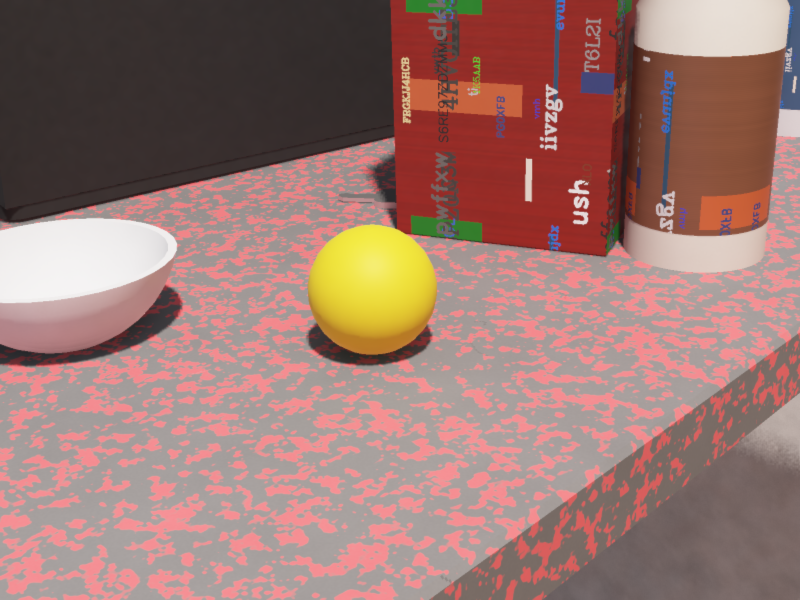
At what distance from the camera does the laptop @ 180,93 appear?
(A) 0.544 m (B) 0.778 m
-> A
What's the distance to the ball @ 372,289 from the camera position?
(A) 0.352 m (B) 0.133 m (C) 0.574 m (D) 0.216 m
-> A
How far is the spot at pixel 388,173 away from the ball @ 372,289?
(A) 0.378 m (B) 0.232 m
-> B
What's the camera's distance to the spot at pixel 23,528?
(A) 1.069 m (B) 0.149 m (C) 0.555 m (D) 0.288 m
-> D
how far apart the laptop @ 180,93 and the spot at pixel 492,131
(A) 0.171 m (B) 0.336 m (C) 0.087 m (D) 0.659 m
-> A
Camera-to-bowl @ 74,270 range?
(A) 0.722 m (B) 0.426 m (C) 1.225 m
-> B
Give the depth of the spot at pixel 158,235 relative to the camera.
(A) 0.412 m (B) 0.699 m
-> A
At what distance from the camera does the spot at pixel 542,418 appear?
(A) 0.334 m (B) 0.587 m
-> A
